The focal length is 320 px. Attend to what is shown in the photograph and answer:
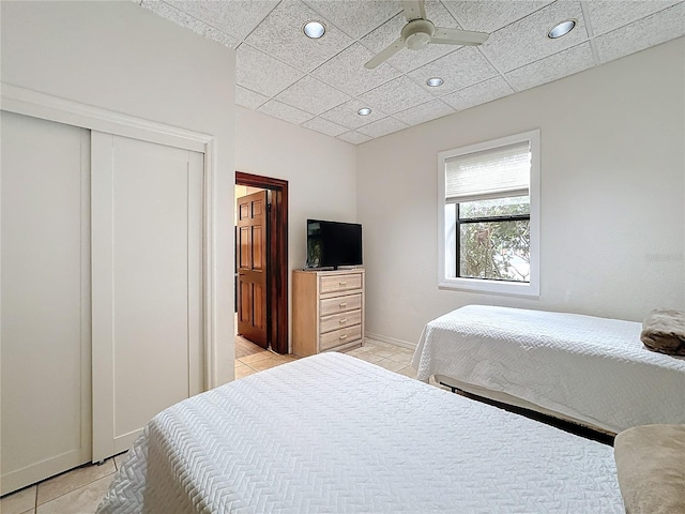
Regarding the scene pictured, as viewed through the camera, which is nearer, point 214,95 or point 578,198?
point 214,95

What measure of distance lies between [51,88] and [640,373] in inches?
140

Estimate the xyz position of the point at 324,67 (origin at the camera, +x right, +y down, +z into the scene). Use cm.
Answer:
(-15, -158, 266)

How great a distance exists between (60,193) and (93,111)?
1.66ft

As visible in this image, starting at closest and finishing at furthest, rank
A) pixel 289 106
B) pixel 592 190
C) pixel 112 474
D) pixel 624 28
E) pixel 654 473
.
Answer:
pixel 654 473 → pixel 112 474 → pixel 624 28 → pixel 592 190 → pixel 289 106

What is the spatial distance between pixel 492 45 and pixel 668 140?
5.03 feet

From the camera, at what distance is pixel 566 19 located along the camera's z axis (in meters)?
2.12

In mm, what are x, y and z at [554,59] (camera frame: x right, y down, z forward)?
(1725, -1604, 2588)

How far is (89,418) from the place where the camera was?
1.90 meters

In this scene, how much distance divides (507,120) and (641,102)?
101 cm

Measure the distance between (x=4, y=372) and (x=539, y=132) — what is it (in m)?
4.28

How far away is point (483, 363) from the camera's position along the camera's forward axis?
234 cm

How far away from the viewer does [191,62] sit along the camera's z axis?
7.30ft

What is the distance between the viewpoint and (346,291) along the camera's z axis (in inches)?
156

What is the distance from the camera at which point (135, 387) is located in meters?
2.05

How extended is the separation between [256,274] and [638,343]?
12.1 feet

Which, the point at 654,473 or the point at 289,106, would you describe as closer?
the point at 654,473

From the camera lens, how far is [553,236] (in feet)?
9.78

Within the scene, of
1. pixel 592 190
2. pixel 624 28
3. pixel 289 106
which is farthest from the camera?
pixel 289 106

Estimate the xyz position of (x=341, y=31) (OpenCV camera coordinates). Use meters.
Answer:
(0.00, -1.56, 2.21)

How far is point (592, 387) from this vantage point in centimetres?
190

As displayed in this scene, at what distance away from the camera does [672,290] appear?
244 centimetres

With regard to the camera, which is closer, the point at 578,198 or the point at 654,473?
the point at 654,473
